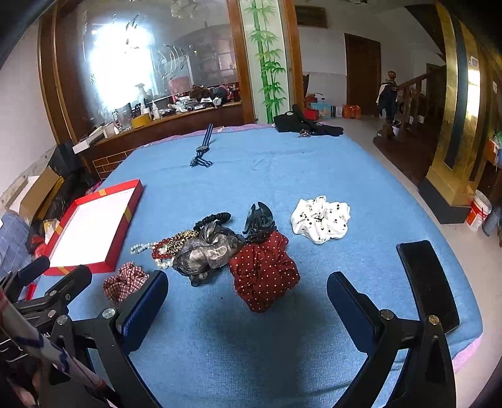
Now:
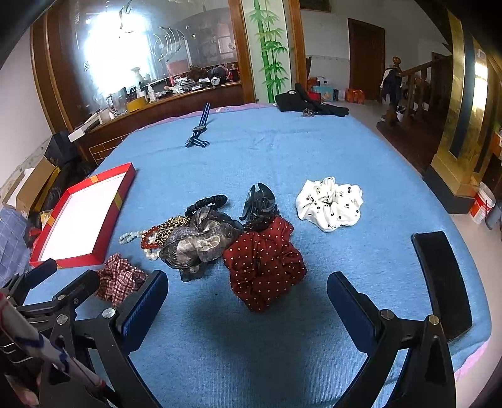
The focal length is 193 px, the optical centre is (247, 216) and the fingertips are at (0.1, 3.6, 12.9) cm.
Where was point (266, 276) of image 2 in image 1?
[265, 280]
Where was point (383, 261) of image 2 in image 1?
[369, 268]
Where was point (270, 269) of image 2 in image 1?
[268, 274]
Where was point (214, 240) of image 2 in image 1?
[221, 250]
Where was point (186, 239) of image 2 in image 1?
[197, 249]
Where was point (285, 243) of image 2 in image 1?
[281, 253]
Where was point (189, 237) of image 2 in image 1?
[201, 247]
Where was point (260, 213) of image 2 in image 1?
[259, 228]
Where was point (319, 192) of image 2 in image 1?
[311, 210]
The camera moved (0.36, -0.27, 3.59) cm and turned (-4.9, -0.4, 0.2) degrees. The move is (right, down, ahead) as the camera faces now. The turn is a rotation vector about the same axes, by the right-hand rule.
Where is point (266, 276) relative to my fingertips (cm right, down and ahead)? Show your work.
Same point in image 1: (265, 280)
Lens distortion: too large to triangulate
Estimated depth ≈ 16.9 cm
Right of the camera ≈ 1.7 cm
Down from the camera ≈ 5.4 cm
Offset = (right, down, depth) - fingertips = (1.7, 5.4, 16.9) - (0.1, 3.6, 12.9) = (1.6, 1.8, 4.0) cm
Between the fingers? no
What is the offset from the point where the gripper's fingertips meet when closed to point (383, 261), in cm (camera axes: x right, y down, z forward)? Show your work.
Same point in image 1: (369, 268)
Lens distortion: too large to triangulate
Estimated depth ≈ 18.9 cm
Right of the camera ≈ 16.6 cm
Down from the camera ≈ 5.5 cm
Offset = (right, down, depth) - fingertips = (16.6, 5.5, 18.9) - (0.1, 3.6, 12.9) = (16.5, 1.9, 6.0) cm
Between the fingers? no
